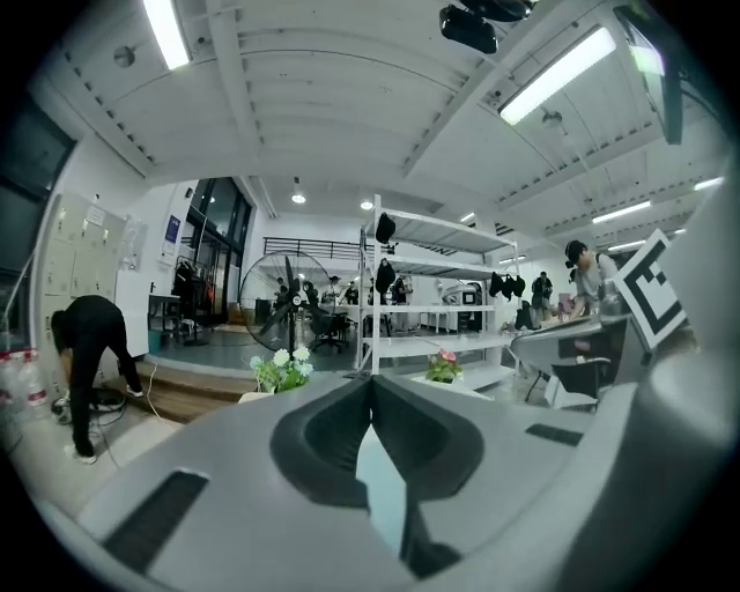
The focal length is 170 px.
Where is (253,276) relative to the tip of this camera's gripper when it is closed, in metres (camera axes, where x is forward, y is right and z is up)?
(0.940, -0.789, 0.149)

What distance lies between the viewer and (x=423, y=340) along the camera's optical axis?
6.055 feet

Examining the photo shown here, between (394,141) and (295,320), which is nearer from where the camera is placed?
(295,320)

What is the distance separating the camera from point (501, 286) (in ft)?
5.31

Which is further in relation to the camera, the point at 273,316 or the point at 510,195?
the point at 510,195

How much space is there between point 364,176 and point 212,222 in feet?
13.96

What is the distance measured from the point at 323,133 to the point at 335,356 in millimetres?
2793

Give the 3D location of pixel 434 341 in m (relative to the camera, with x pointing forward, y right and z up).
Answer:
(1.754, 0.685, -0.539)

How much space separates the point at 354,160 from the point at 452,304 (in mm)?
2143

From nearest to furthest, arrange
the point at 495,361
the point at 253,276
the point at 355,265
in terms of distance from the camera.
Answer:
the point at 253,276 < the point at 495,361 < the point at 355,265

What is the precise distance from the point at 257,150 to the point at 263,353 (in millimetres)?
2669

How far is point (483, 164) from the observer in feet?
5.88

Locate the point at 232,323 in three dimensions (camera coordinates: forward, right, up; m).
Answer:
(4.386, -4.074, -0.960)

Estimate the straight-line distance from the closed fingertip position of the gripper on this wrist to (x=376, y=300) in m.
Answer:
1.22

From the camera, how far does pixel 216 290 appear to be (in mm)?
3964

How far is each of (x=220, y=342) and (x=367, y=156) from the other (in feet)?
12.12

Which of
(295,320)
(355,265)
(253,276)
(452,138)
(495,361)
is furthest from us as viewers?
(355,265)

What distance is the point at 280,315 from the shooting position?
1.15m

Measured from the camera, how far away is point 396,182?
82.36 inches

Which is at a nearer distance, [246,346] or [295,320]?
[295,320]

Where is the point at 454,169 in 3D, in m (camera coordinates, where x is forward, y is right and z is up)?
(1.993, 1.183, 1.694)

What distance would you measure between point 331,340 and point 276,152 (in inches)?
110.14

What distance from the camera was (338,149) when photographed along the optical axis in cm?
177.1

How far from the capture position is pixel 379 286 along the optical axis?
1.32m

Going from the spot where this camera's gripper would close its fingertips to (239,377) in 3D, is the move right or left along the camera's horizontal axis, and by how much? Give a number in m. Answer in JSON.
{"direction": "left", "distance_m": 1.392}

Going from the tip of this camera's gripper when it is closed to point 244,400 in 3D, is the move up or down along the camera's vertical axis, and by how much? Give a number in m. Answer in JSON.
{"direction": "down", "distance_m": 0.249}

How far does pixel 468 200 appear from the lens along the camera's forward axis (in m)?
2.41
